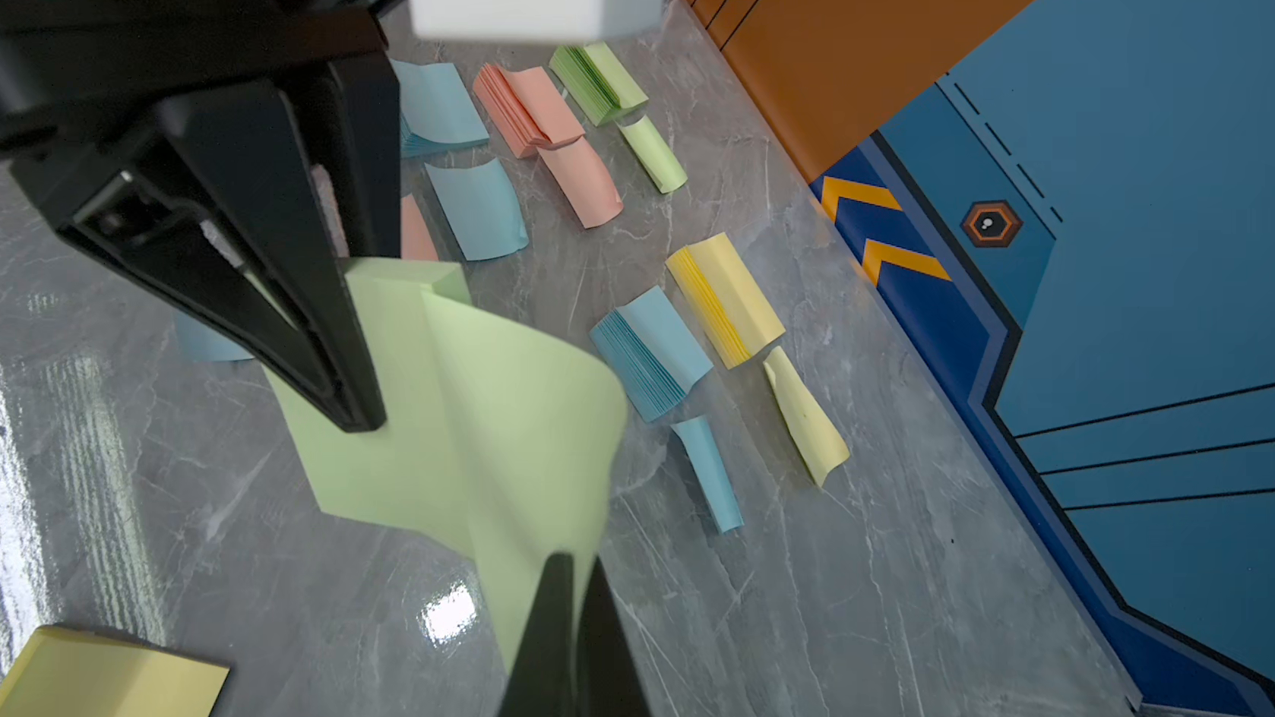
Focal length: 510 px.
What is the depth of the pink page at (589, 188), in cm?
44.5
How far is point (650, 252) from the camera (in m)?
0.45
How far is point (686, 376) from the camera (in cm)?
39.9
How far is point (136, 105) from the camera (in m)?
0.08
